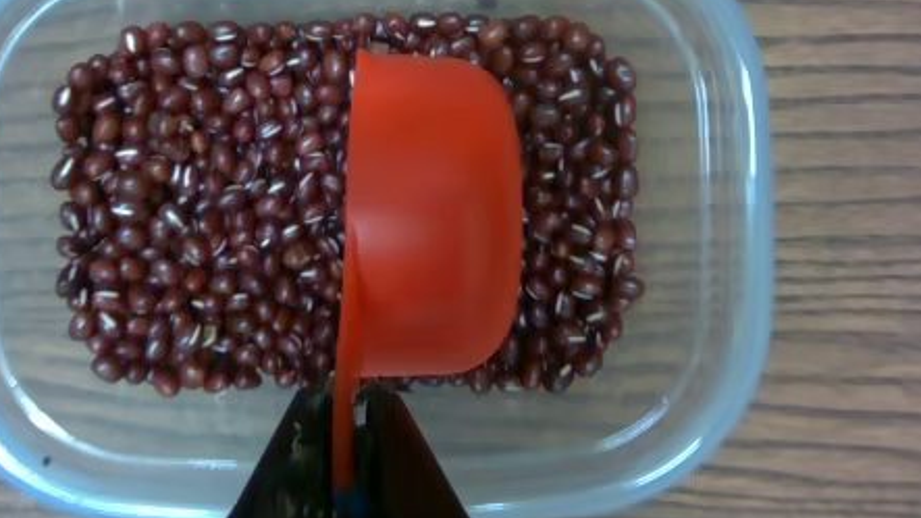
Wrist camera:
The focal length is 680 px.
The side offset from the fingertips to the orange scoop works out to 1 centimetre to the right.
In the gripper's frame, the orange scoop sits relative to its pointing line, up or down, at 2 centimetres up.
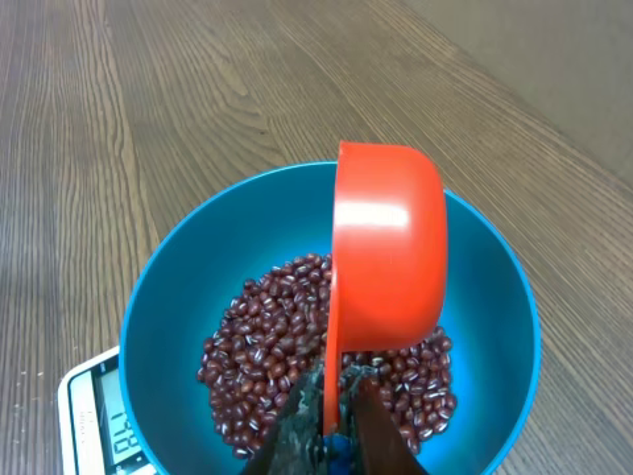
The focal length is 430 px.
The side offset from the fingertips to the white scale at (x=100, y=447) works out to 13 centimetres to the left.
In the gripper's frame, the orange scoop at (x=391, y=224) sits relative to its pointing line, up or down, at 3 centimetres up.
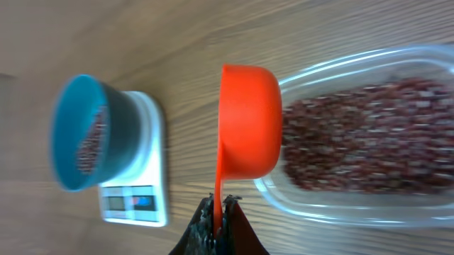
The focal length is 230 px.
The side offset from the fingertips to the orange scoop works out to 1 centimetre to the right.
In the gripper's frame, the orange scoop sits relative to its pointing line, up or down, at 3 centimetres up.
